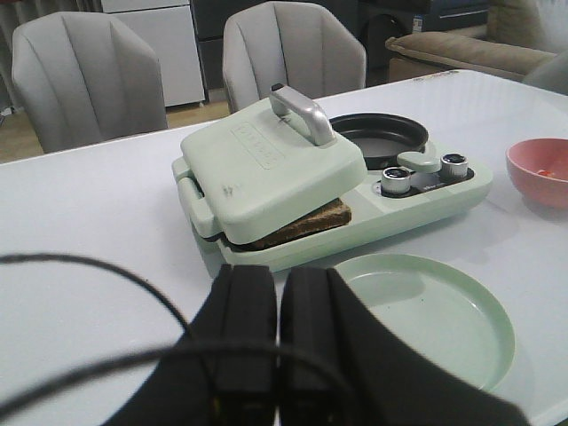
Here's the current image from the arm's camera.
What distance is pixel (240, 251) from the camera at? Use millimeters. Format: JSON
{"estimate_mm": 439}
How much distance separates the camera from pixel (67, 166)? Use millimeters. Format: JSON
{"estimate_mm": 785}
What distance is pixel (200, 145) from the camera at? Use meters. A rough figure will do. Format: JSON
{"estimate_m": 0.56}
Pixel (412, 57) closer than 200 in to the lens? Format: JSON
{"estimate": true}
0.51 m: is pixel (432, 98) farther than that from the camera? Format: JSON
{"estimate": true}
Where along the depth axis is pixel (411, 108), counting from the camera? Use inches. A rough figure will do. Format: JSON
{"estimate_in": 36}
